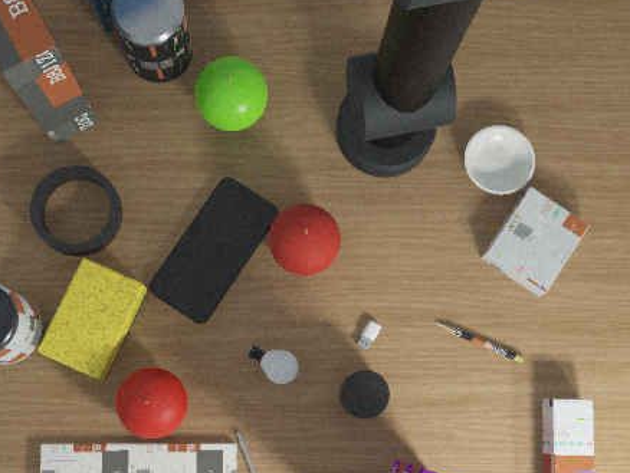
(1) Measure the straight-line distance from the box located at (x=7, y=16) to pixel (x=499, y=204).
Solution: About 0.541m, straight-line.
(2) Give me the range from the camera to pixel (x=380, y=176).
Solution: Approximately 0.972m.
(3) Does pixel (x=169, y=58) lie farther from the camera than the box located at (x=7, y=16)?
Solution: yes
